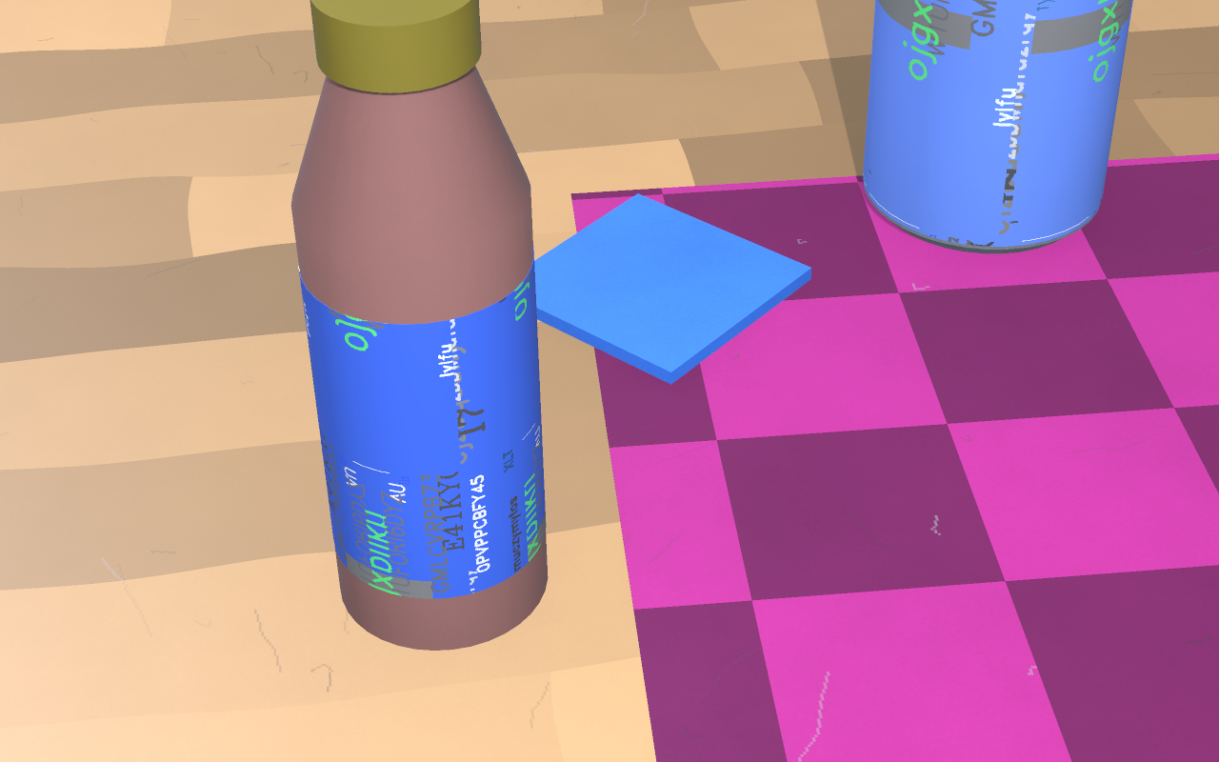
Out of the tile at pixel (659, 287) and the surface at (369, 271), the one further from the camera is the tile at pixel (659, 287).
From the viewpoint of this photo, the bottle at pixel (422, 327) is 37.7 cm away.
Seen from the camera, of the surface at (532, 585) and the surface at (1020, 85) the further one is the surface at (1020, 85).
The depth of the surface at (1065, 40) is 50.3 cm.
